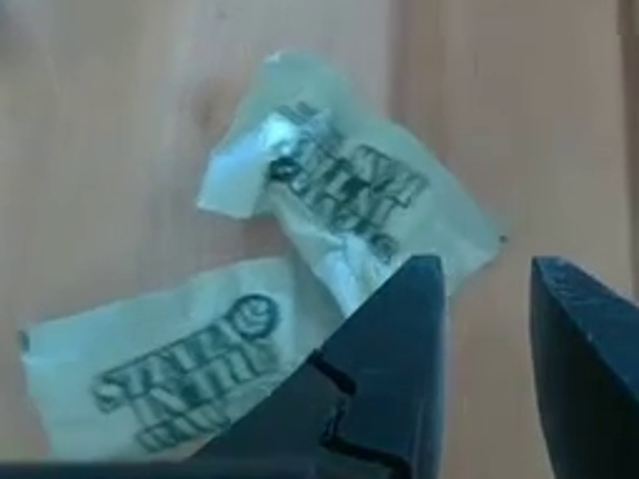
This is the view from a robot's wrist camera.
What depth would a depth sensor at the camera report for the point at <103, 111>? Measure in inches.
6.4 inches
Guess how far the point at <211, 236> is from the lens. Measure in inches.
6.1 inches
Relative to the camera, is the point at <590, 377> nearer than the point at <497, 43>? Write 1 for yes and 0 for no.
1
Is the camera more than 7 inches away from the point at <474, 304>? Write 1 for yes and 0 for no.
0
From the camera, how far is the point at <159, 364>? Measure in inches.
5.7 inches
